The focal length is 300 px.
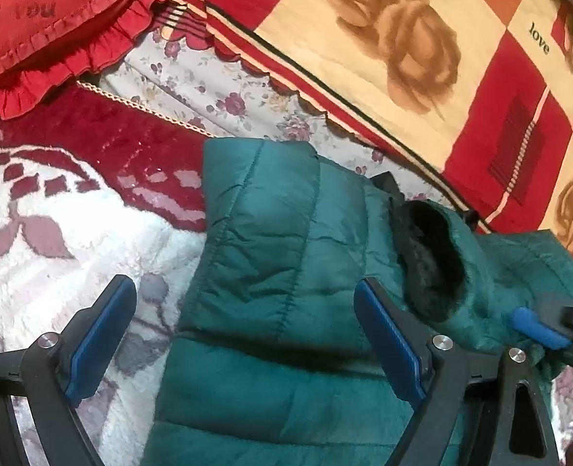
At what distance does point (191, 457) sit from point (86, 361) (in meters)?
0.08

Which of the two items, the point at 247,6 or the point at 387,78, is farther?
the point at 387,78

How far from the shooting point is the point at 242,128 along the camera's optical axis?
30.7 cm

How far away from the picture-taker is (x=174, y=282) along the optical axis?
0.18 metres

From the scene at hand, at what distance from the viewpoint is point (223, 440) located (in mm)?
114

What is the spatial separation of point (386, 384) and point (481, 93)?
1.221ft

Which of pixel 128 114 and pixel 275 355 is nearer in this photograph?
pixel 275 355

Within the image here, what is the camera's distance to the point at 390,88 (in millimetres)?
298

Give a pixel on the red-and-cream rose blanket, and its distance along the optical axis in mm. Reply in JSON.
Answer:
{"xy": [394, 23], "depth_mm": 270}

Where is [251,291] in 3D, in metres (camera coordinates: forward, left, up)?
(0.159, 0.019, -0.032)

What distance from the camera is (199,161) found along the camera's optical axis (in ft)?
0.90

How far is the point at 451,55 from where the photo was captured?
28.7cm

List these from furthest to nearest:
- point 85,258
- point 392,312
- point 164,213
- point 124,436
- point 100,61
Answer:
point 100,61, point 164,213, point 85,258, point 124,436, point 392,312

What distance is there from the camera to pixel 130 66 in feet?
0.86

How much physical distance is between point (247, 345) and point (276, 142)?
0.553ft

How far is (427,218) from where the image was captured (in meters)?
0.21

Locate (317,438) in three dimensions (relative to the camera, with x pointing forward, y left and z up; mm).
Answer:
(128, -20, -107)

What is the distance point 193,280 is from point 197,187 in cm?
11.5
